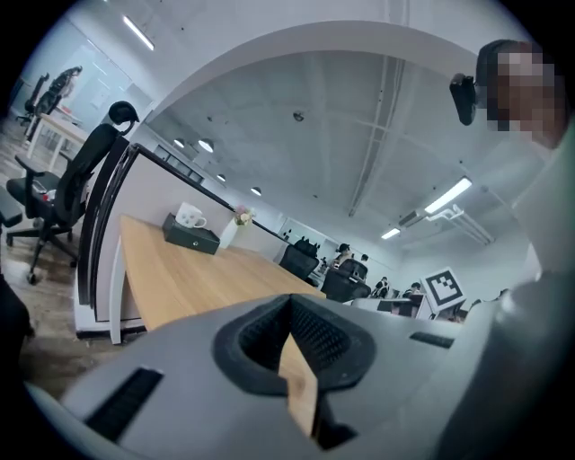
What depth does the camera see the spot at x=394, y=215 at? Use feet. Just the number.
11.6
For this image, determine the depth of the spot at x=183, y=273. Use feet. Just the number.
1.1
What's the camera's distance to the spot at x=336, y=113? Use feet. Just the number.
6.5
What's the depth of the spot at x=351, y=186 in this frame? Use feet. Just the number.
11.9
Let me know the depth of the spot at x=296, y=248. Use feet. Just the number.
6.3
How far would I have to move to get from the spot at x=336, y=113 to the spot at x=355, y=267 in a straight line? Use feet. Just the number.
8.7
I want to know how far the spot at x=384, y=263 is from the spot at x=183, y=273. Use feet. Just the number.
18.9
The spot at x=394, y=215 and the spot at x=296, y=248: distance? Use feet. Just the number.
11.9
